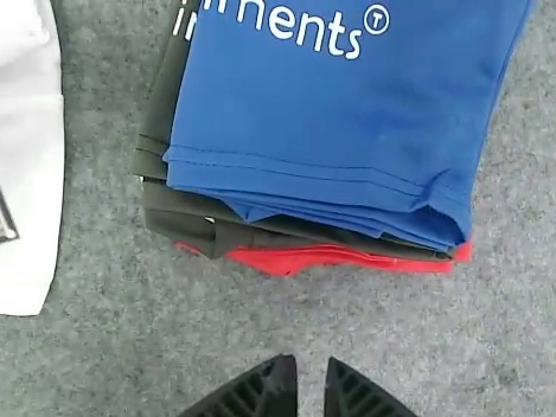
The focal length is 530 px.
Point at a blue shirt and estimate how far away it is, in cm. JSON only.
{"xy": [343, 107], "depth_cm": 24.1}
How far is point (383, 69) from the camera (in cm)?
24.9
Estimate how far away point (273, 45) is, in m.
0.24
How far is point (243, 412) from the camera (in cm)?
11.3
